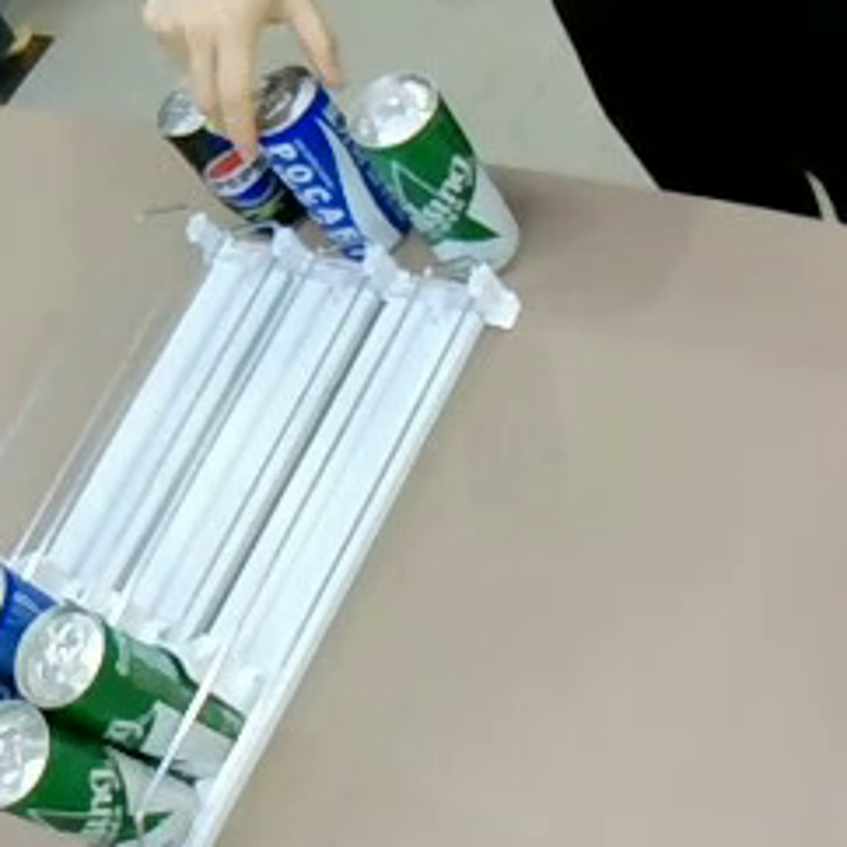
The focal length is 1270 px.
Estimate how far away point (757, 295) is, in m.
0.633
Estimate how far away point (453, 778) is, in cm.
61.3
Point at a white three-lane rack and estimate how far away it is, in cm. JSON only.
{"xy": [222, 495], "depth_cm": 75.7}
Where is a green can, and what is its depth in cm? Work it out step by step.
Position in the image: (407, 131)
Edges: (399, 198), (473, 152)
Size in pixels = sqrt((473 - 399)**2 + (198 - 152)**2) = 87 px
Actual size ~ 4.7 cm
Distance from the camera = focal length * actual size / size in pixels = 1270 * 4.7 / 87 = 68.6 cm
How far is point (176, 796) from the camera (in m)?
0.650
